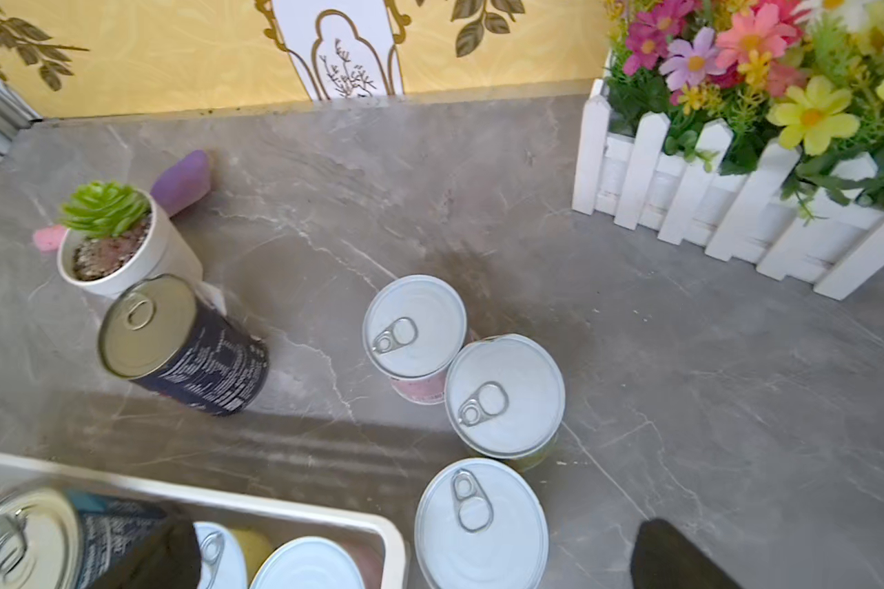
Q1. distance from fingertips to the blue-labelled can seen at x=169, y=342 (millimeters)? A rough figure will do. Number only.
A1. 272

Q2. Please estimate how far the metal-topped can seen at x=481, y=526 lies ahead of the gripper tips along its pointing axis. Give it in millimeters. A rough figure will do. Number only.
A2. 119

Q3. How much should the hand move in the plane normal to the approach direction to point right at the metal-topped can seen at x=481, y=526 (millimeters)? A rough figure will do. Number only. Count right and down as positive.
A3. [43, 152]

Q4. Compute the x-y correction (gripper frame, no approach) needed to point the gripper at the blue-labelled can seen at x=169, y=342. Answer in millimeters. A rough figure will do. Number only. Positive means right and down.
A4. [-162, 89]

